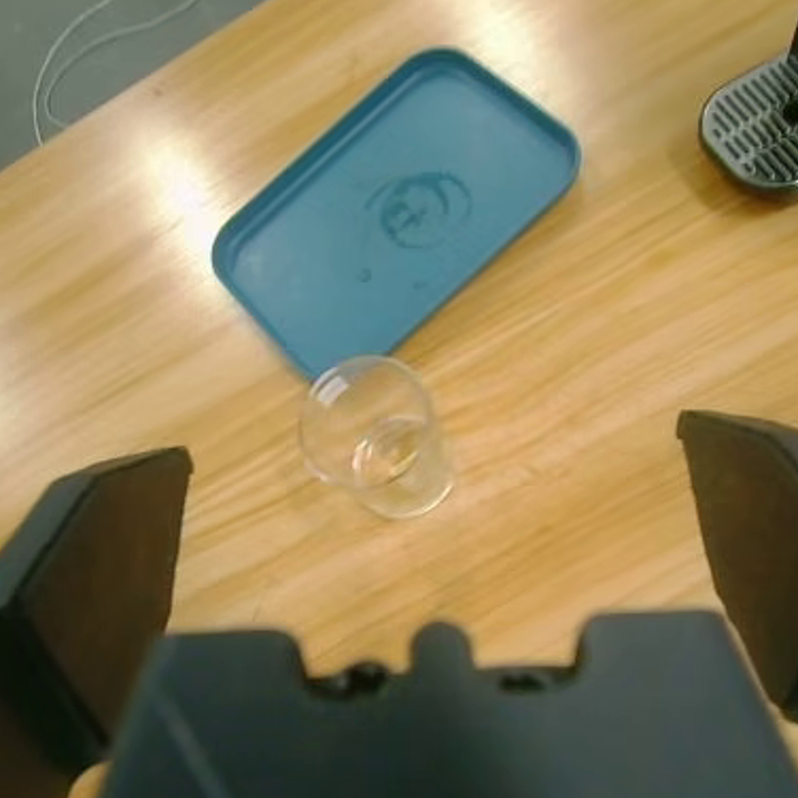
**What's the span of the blue tray along its longest direction? Round it. Spell it out.**
Twenty-four centimetres

